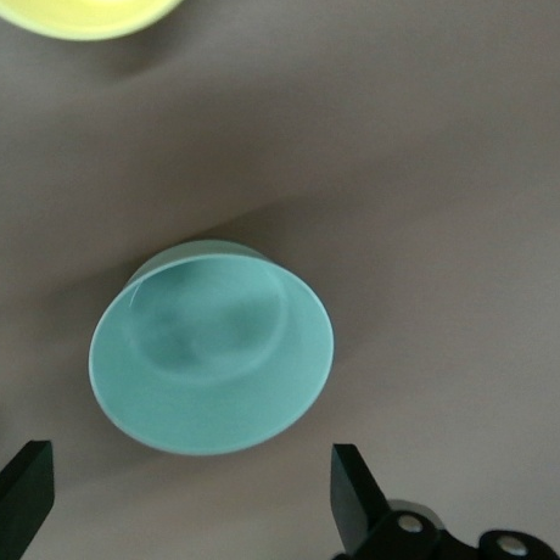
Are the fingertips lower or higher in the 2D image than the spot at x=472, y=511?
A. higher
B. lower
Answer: A
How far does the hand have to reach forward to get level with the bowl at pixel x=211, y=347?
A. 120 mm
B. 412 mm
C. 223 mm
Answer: A
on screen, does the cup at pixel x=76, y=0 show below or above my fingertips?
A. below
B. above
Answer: B
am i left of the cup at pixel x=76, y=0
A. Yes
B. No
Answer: B
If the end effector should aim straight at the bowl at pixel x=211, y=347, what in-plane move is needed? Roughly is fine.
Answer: Right: 2 mm and up: 7 mm
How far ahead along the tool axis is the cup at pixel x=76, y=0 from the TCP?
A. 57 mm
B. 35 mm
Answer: B
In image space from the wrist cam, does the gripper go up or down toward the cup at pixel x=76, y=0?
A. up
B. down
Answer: A
